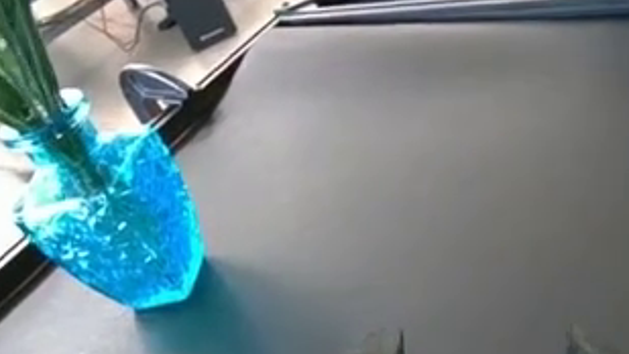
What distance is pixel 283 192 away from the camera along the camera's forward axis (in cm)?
47.0

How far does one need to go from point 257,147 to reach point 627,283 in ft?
1.041

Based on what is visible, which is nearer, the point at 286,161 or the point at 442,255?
the point at 442,255

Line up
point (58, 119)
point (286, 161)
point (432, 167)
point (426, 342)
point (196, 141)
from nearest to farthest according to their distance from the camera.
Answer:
point (426, 342), point (58, 119), point (432, 167), point (286, 161), point (196, 141)

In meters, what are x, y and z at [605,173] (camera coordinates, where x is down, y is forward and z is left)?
(-0.003, 0.357, -0.165)

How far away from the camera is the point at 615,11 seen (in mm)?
485

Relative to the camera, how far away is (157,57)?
12.007 feet

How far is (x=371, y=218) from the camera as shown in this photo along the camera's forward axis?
0.409 meters

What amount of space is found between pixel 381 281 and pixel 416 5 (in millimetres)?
340

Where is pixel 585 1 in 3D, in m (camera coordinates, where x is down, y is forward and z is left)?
(-0.136, 0.495, -0.208)

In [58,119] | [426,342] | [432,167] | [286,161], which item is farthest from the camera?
[286,161]

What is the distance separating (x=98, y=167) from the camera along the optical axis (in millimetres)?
372

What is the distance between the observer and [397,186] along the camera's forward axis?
0.424 metres

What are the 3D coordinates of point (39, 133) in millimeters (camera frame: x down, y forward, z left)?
(-20, 361, 134)

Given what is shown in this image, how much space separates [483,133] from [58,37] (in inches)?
171.79

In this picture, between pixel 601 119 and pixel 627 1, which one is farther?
pixel 627 1

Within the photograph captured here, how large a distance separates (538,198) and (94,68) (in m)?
3.779

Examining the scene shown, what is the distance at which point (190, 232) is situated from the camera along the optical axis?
413 millimetres

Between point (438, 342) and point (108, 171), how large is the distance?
19.5 centimetres

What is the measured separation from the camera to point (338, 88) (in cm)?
56.3

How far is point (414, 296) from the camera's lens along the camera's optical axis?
1.118ft

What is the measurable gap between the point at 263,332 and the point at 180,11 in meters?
3.373
